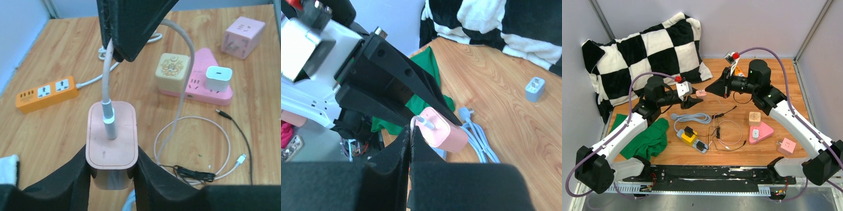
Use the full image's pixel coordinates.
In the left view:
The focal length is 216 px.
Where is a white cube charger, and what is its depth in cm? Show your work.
Pixel: (217, 78)
Edge pixels: (215, 91), (220, 67)
Apparent size = √((220 − 215)² + (91 − 67)²) = 25 px
True size ≈ 4.8 cm
Depth = focal length × true size ÷ apparent size = 216 × 4.8 ÷ 25 = 41.5 cm
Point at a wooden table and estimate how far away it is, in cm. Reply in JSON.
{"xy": [59, 134], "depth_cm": 50.0}
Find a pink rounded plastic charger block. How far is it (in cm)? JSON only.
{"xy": [114, 146], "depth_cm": 11.3}
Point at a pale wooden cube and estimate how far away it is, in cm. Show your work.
Pixel: (172, 66)
Edge pixels: (166, 91), (175, 54)
Apparent size = √((175 − 166)² + (91 − 54)²) = 38 px
True size ≈ 7.6 cm
Depth = focal length × true size ÷ apparent size = 216 × 7.6 ÷ 38 = 43.2 cm
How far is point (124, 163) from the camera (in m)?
0.108
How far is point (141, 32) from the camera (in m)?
0.089
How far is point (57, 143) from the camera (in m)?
0.487
